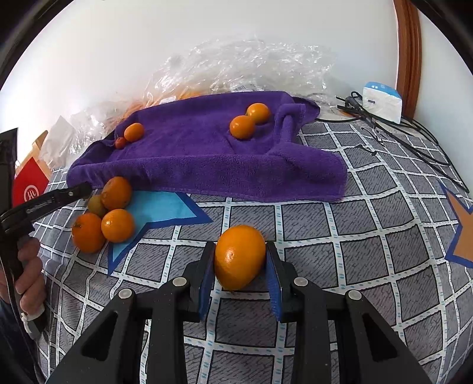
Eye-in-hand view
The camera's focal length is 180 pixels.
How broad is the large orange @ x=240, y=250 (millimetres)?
29 mm
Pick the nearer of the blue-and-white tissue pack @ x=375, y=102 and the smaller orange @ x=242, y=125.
The smaller orange
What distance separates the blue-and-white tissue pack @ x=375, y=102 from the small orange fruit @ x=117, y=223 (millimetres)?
447 mm
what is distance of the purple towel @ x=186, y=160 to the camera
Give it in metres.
0.15 m
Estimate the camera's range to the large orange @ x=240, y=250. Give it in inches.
4 in
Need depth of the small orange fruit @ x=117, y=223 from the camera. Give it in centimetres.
14 cm
